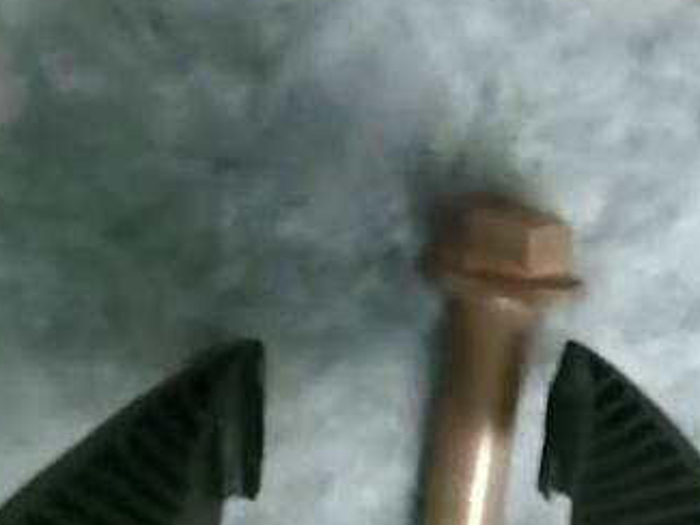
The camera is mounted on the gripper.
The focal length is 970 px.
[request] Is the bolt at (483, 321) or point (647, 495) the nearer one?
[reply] point (647, 495)
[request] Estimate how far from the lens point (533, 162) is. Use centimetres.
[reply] 12.5 centimetres
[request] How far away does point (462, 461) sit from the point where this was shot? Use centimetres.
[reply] 12.4 centimetres
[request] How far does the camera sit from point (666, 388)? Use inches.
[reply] 5.1 inches
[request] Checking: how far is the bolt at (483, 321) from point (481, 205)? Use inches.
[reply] 0.6 inches
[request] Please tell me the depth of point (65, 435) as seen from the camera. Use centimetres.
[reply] 12.6 centimetres
